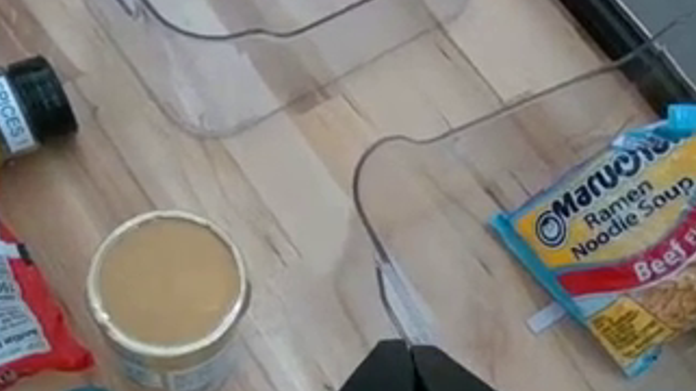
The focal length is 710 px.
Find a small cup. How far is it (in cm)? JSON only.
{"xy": [183, 366], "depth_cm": 26.9}
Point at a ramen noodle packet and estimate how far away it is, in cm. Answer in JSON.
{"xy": [688, 218], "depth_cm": 34.7}
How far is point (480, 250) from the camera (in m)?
0.423
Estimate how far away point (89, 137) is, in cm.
40.1
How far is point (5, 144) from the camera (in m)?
0.357
